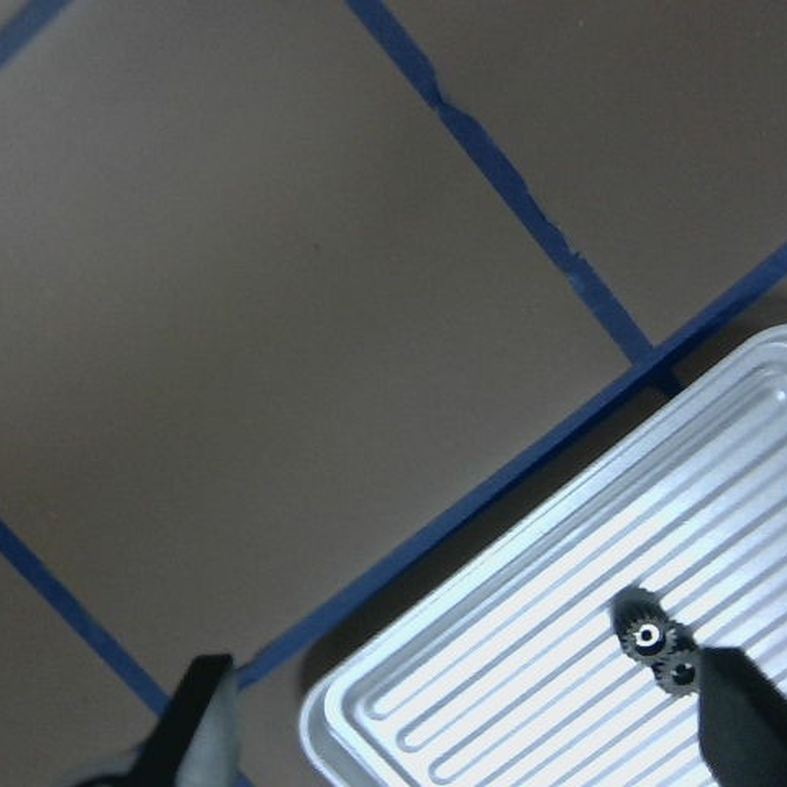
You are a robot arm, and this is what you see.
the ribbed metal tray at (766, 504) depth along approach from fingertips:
0.14 metres
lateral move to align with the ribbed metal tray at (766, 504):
right by 0.13 metres
